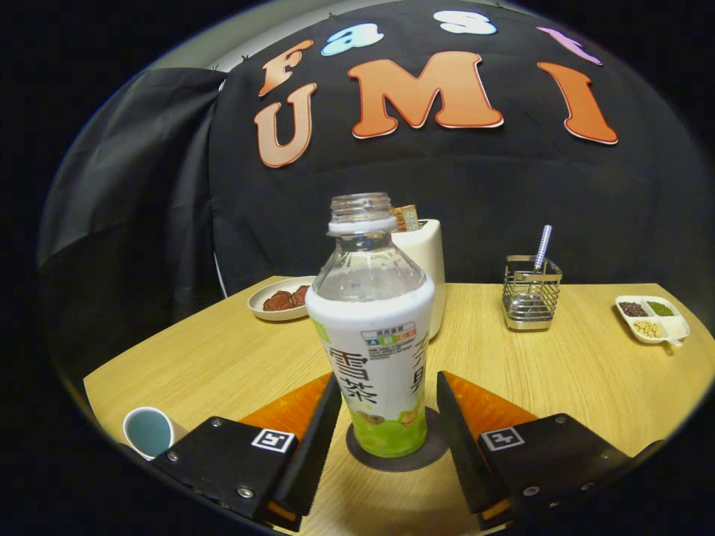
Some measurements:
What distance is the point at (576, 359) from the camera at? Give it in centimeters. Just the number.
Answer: 16
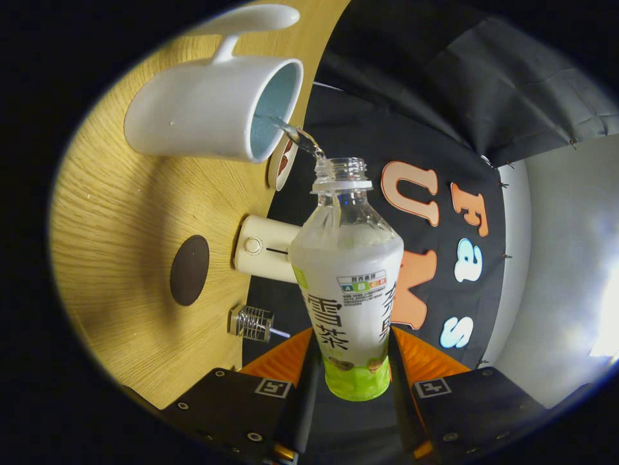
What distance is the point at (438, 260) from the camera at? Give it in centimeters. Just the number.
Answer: 69
